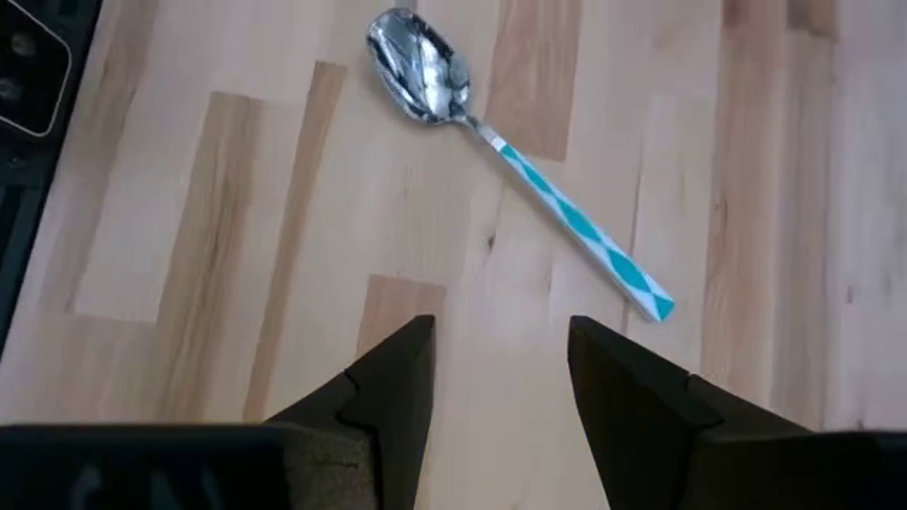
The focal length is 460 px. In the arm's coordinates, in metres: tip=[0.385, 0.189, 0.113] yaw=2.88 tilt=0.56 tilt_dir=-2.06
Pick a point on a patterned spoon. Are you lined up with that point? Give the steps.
Patterned spoon: at (517, 162)
Going straight down, the gripper lands at: (449, 340)
Gap right in the picture ~ 0.031 m
Gap up in the picture ~ 0.086 m
Picture right, in the arm's axes = (cos(yaw), sin(yaw)) = (cos(2.88), sin(2.88)) = (-0.966, 0.259)
Picture up, in the arm's axes = (-sin(yaw), cos(yaw)) = (-0.259, -0.966)
Move = gap right * picture right + gap up * picture up = 0.031 * (-0.966, 0.259) + 0.086 * (-0.259, -0.966) = (-0.052, -0.075) m
Target = tip + move = (0.385, 0.189) + (-0.052, -0.075) = (0.333, 0.114) m
Length of the move = sqrt((-0.052)**2 + (-0.075)**2) = 0.091 m
Lined up (within 0.02 m)? 0.091 >= 0.02, so no
